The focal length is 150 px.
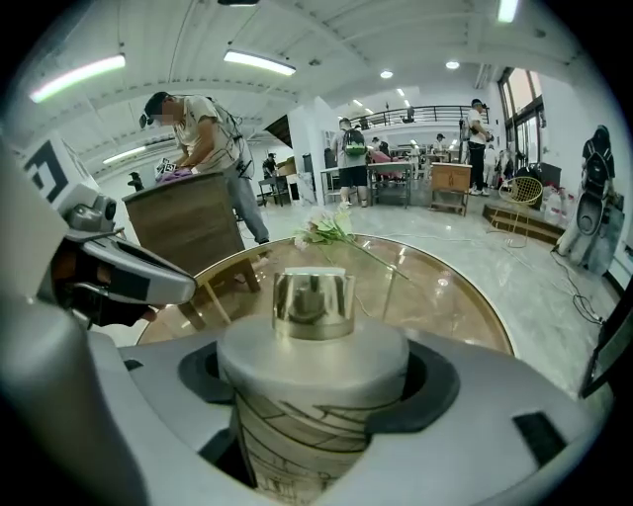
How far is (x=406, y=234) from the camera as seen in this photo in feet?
4.410

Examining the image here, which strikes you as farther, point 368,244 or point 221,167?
point 221,167

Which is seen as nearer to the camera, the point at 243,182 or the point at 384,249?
the point at 384,249

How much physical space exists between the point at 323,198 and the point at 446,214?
2.396 meters

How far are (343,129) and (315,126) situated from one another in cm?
113.6

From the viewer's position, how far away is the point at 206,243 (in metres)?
0.629

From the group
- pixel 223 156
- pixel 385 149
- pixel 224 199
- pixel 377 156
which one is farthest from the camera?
pixel 385 149

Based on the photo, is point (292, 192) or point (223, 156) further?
point (292, 192)

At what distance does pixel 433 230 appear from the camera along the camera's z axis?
1348 millimetres

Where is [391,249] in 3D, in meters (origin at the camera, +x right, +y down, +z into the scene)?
(0.187, -0.001, 0.344)

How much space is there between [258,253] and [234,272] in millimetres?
88

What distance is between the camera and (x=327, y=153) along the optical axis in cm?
305.3

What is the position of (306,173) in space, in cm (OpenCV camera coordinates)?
(-21.3, -178.7, 323.4)

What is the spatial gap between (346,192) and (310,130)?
6.075 feet

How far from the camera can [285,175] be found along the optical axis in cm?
376.5

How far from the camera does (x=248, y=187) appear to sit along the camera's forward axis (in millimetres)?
1124

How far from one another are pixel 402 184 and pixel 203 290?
3.171 m

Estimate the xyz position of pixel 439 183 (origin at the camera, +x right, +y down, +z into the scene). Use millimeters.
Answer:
(1836, -989, 1711)

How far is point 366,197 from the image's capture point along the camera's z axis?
246.3cm

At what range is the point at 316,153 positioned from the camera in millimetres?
2981

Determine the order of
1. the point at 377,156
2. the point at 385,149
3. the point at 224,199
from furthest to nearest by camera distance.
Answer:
the point at 385,149 → the point at 377,156 → the point at 224,199

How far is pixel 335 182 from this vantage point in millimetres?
3195

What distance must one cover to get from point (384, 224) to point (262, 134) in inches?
198.08
